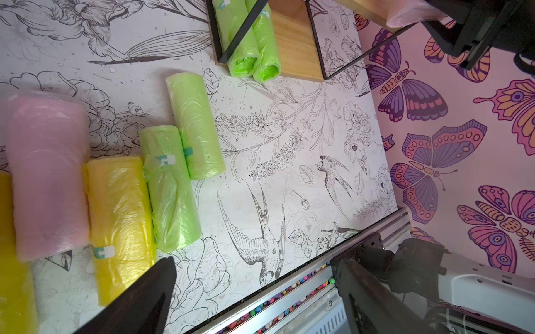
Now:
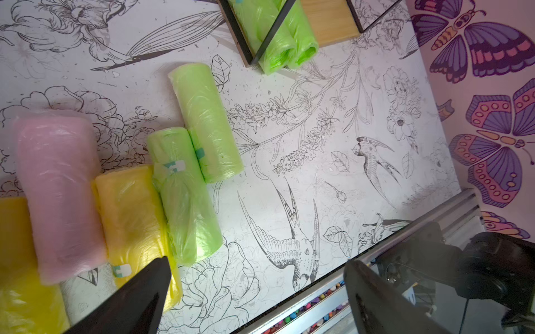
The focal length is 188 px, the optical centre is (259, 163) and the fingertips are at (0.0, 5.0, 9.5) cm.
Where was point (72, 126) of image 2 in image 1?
[70, 111]
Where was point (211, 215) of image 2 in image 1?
[193, 209]
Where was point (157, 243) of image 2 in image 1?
[142, 228]
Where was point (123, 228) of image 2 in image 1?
[111, 211]
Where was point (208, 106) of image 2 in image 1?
[199, 111]
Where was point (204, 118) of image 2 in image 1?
[195, 121]
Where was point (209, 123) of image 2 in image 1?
[199, 126]
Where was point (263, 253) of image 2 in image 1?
[235, 249]
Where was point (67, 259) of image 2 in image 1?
[50, 236]
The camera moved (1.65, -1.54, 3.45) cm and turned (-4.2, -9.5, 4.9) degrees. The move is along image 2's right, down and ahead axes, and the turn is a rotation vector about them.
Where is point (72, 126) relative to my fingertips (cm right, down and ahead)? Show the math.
Match in image 1: (70, 111)
Lens distortion: small
Corrected for the turn = (70, 111) rotated by (4.2, 9.5, -4.9) degrees = (118, 117)
Shift in x = 118 - 72 = 46 px
Pixels from centre = 118 - 259 = -141 px
Depth = (focal length * move right - pixels from centre * move ahead) / shift = (188 * 1.65 - (-141) * 3.45) / 46 = (310.2 - (-486.45)) / 46 = 796.65 / 46 = 17.3 cm
Right of the camera ≈ -17.2 cm
Down from the camera ≈ -3.2 cm
Offset = (right, down, depth) - fingertips = (-17.2, -3.2, 17.3) - (0.0, 5.0, 9.5) = (-17.2, -8.2, 7.8) cm
Is that point where the fingertips would close? no
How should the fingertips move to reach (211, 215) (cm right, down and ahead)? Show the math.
Match in image 1: (193, 209)
Lens distortion: small
Corrected for the turn = (193, 209) rotated by (4.2, 9.5, -4.9) degrees = (230, 197)
Shift in x = 230 - 211 = 19 px
Pixels from centre = 230 - 259 = -29 px
Depth = (focal length * move right - pixels from centre * move ahead) / shift = (188 * 1.65 - (-29) * 3.45) / 19 = (310.2 - (-100.05)) / 19 = 410.25 / 19 = 21.6 cm
Right of the camera ≈ -5.4 cm
Down from the camera ≈ 5.6 cm
Offset = (right, down, depth) - fingertips = (-5.4, 5.6, 21.6) - (0.0, 5.0, 9.5) = (-5.4, 0.6, 12.1) cm
Is that point where the fingertips would close? no
